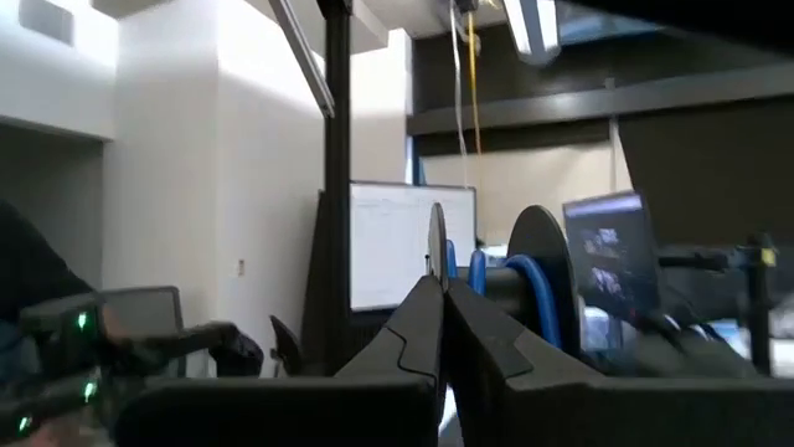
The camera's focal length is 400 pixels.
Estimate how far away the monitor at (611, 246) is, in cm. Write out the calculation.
True span: about 32.2 cm
Edges: (602, 196), (624, 319)
Span in pixels = sqrt((624 - 602)^2 + (319 - 196)^2) = 125 px
Distance = focal length * true span / span in pixels = 400 * 32.2 / 125 = 103.0 cm
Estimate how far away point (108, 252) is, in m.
2.977
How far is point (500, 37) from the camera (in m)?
3.385
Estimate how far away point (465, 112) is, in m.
3.498
